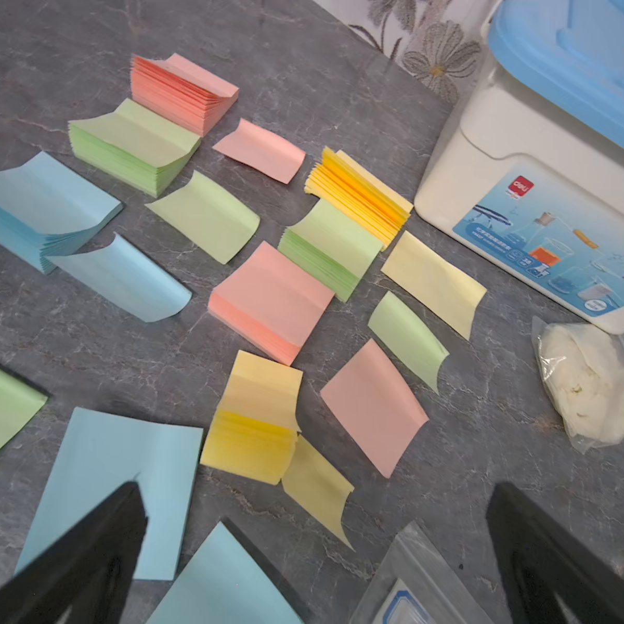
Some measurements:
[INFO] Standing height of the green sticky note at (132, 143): 2.7 centimetres
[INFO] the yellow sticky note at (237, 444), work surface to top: 5.0 centimetres
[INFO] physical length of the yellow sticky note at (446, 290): 10.4 centimetres
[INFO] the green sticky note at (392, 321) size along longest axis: 7.8 centimetres
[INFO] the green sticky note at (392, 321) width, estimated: 4.2 centimetres
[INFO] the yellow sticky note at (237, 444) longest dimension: 5.4 centimetres
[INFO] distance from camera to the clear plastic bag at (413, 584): 24.3 centimetres
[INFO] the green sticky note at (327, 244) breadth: 8.0 centimetres
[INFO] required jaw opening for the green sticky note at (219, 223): 8.0 centimetres
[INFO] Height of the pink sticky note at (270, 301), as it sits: 3.1 centimetres
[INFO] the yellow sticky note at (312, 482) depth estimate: 25.2 centimetres
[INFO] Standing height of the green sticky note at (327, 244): 3.2 centimetres
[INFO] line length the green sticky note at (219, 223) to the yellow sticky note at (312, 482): 22.2 centimetres
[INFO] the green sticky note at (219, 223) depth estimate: 32.9 centimetres
